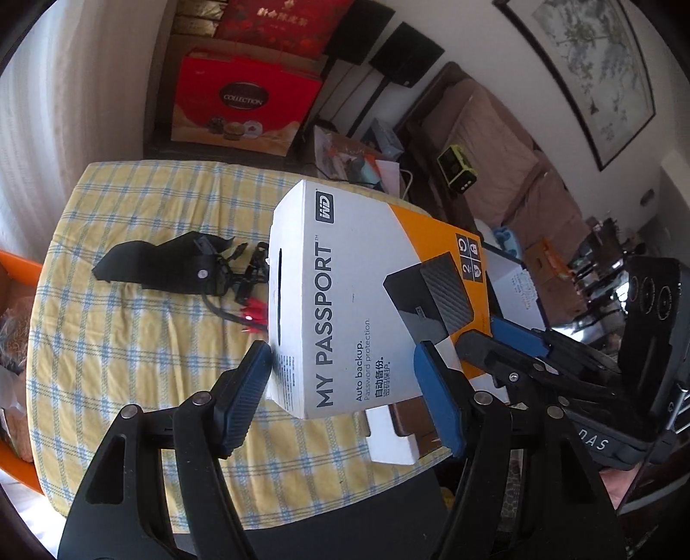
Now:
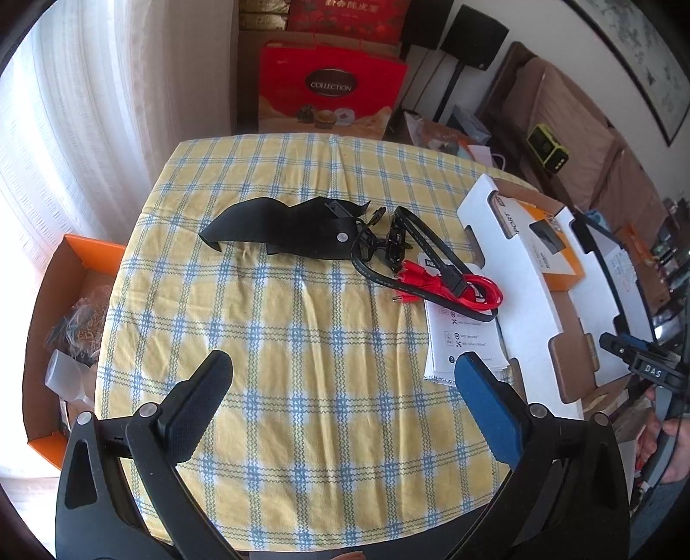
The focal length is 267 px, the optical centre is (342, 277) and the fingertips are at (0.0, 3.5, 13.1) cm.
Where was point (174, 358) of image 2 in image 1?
[78, 374]
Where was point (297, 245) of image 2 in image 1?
[164, 282]
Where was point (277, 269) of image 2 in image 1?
[150, 301]
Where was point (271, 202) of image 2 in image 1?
[142, 246]
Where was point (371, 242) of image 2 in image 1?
[227, 278]
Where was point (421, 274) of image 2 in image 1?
[261, 309]
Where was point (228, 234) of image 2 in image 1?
[111, 274]
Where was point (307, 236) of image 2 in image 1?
[173, 273]
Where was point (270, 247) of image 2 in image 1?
[142, 285]
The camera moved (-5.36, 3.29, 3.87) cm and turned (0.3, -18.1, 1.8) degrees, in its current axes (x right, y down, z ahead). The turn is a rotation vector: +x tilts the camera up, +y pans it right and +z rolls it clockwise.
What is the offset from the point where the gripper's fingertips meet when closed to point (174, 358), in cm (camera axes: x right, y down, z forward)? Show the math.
Match in image 1: (78, 374)
Lens distortion: too large to triangulate
Depth ≈ 14.9 cm
Right of the camera ≈ -11.5 cm
Down from the camera ≈ 5.5 cm
From the fingertips = (right, down, depth) − fingertips = (-11.5, 5.5, 14.9) − (0.0, 3.5, 13.1) = (-11.5, 2.0, 1.8) cm
Would closing now pinch that exact spot? no
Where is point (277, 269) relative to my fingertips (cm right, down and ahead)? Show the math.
Match in image 1: (150, 301)
Lens distortion: too large to triangulate
Depth ≈ 19.7 cm
Right of the camera ≈ -5.0 cm
Down from the camera ≈ -0.7 cm
From the fingertips = (right, down, depth) − fingertips = (-5.0, -0.7, 19.7) − (0.0, 3.5, 13.1) = (-5.0, -4.2, 6.6) cm
Would closing now pinch that exact spot? no
